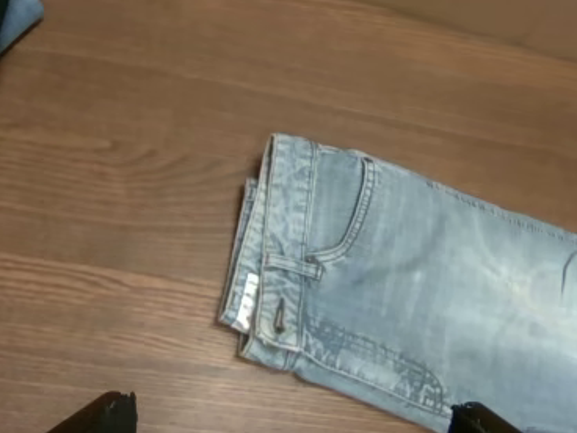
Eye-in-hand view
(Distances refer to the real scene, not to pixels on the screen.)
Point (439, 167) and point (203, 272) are 28.5 centimetres apart.
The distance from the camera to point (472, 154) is 57.8 centimetres.
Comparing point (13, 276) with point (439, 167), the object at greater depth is point (439, 167).
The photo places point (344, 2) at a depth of 62.1 centimetres.
